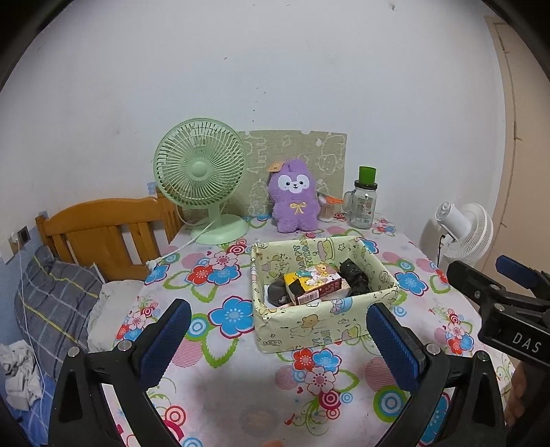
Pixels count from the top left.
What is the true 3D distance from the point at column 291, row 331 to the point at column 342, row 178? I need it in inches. Approx. 23.0 in.
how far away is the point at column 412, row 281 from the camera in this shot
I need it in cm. Approx. 39.3 cm.
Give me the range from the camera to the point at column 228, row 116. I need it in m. Approx. 0.554 m.
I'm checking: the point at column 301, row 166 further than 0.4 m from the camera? Yes.
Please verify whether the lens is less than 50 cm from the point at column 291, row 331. Yes.
